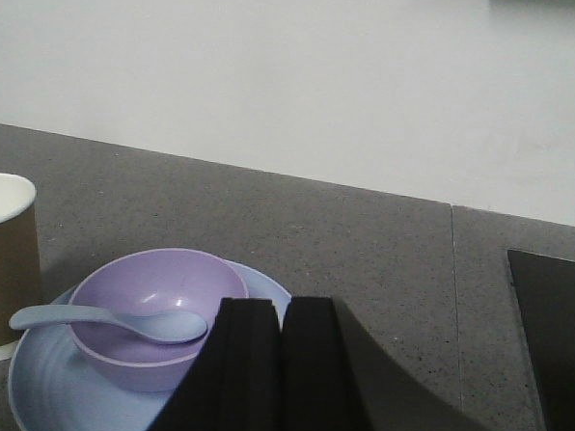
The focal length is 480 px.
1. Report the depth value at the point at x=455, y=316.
463 millimetres
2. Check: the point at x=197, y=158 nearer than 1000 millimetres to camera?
yes
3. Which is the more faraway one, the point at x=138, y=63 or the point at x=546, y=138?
the point at x=138, y=63
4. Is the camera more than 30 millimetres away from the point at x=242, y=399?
yes
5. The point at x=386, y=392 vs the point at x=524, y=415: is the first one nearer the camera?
yes
